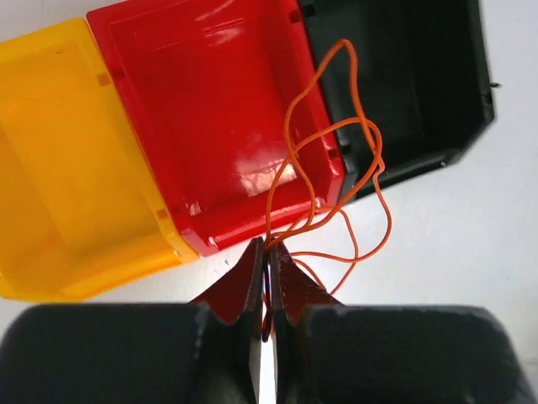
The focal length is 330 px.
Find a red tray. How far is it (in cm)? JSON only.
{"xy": [208, 71], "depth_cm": 26.1}
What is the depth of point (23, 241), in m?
0.239
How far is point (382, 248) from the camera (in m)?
0.332
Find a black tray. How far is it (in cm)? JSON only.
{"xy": [424, 86], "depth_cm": 27.8}
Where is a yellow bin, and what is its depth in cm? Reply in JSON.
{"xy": [87, 226], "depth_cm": 28.2}
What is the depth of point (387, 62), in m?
0.284
